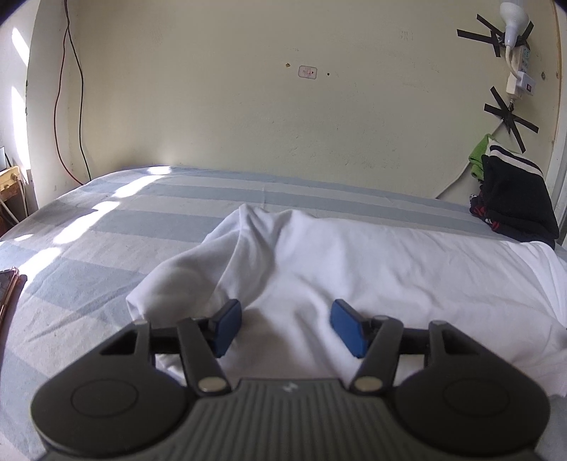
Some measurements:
* **the striped bed at (106, 227) depth (from camera):** 253 mm
* **estimated depth of the white garment at (354, 270):** 186 mm
* **the spot at pixel (289, 190) camera depth:** 415 mm
* **camera-to-spot at pixel (513, 224) distance:** 349 mm
